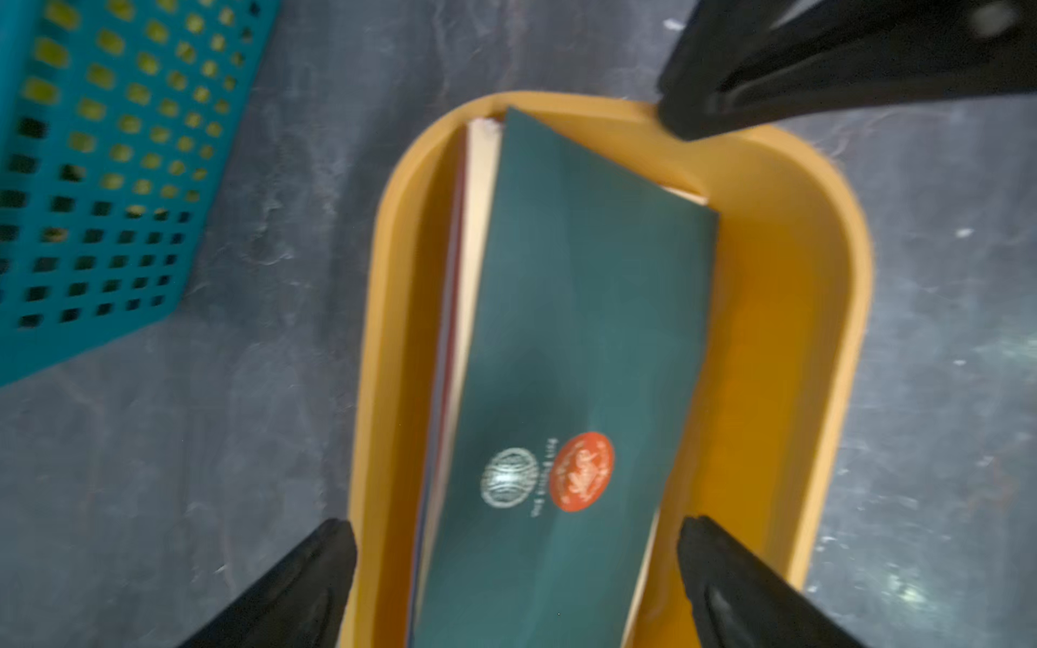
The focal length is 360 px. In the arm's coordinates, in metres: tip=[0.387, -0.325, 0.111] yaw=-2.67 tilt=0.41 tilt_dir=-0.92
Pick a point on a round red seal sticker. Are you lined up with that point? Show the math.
Round red seal sticker: at (581, 472)
Spot straight below the gripper: (521, 476)
Offset right in the picture ≈ 0.022 m
Offset up in the picture ≈ -0.003 m
Picture right, in the arm's axes = (cos(yaw), sin(yaw)) = (cos(-2.67), sin(-2.67)) = (-0.891, -0.454)
Picture up, in the arm's axes = (-sin(yaw), cos(yaw)) = (0.454, -0.891)
Move = offset right × picture right + offset up × picture up = 0.022 × (-0.891, -0.454) + (-0.003) × (0.454, -0.891) = (-0.021, -0.007) m
Target = tip + move = (0.387, -0.325) + (-0.021, -0.007) = (0.366, -0.332) m
Length of the move = √((-0.021)² + (-0.007)²) = 0.022 m
Lined up (within 0.02 m)? 0.022 ≥ 0.02, so no
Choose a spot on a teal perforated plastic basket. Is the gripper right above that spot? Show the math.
Teal perforated plastic basket: at (95, 168)
Spot straight below the gripper: (521, 476)
Offset right in the picture ≈ -0.155 m
Offset up in the picture ≈ 0.103 m
Picture right, in the arm's axes = (cos(yaw), sin(yaw)) = (cos(-2.67), sin(-2.67)) = (-0.891, -0.454)
Picture up, in the arm's axes = (-sin(yaw), cos(yaw)) = (0.454, -0.891)
Move = offset right × picture right + offset up × picture up = -0.155 × (-0.891, -0.454) + 0.103 × (0.454, -0.891) = (0.185, -0.021) m
Target = tip + move = (0.387, -0.325) + (0.185, -0.021) = (0.572, -0.346) m
Length of the move = √(0.185² + (-0.021)²) = 0.186 m
Lined up (within 0.02 m)? 0.186 ≥ 0.02, so no
